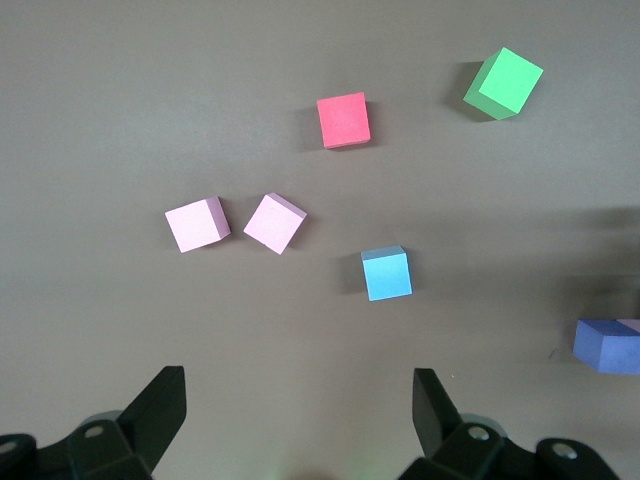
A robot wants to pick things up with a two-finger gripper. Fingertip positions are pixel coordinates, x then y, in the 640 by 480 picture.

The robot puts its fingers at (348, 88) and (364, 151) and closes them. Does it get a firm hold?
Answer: Yes

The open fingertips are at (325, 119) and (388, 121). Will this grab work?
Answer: No

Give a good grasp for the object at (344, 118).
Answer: [[314, 128], [372, 117]]

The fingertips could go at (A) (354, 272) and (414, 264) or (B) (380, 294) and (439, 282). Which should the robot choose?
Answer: A

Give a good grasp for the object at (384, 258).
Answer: [[357, 276], [412, 266]]

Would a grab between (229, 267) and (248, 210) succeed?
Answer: No

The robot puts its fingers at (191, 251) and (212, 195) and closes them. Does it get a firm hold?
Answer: Yes

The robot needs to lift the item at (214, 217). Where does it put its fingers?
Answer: [[196, 253], [204, 192]]

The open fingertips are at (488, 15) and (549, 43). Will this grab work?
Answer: No

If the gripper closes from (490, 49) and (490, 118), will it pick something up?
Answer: Yes

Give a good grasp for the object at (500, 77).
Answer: [[483, 56], [511, 118]]

